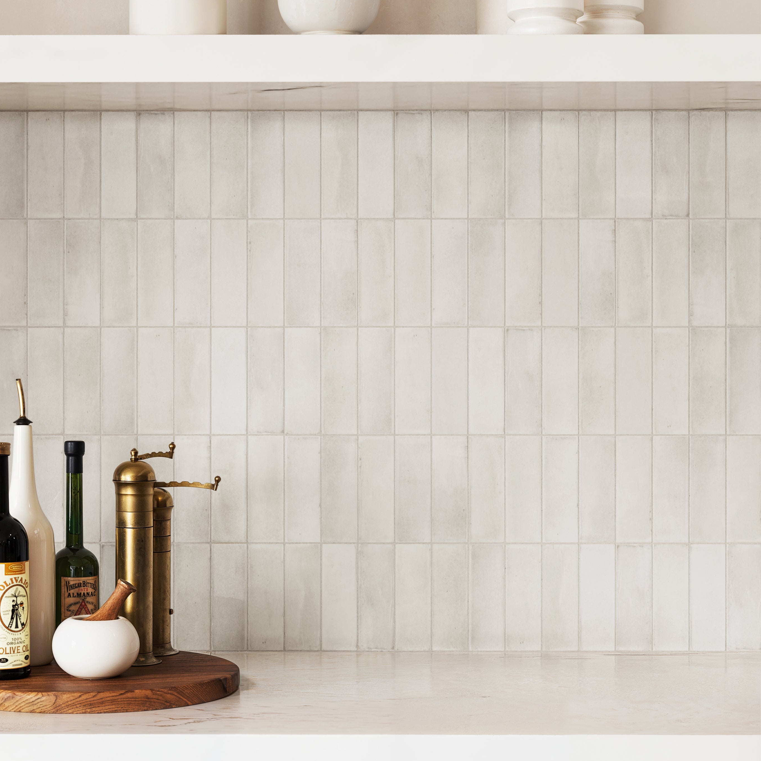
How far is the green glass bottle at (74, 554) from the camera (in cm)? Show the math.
Opposite edges: (77, 440), (77, 614)
Real size ~ 26.3 cm
Apparent size = 614 - 440 = 174 px
Focal length ~ 1090 px
Distance = focal length * real size / apparent size = 1090 * 26.3 / 174 = 164.8 cm
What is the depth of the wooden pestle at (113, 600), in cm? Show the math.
Opposite edges: (130, 583), (97, 621)
Real size ~ 7.2 cm
Apparent size = sqrt((130 - 97)**2 + (621 - 583)**2) = 50 px
Distance = focal length * real size / apparent size = 1090 * 7.2 / 50 = 157.0 cm
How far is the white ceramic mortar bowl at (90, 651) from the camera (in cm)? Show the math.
Opposite edges: (52, 647), (139, 647)
Real size ~ 12.1 cm
Apparent size = 139 - 52 = 87 px
Distance = focal length * real size / apparent size = 1090 * 12.1 / 87 = 151.6 cm
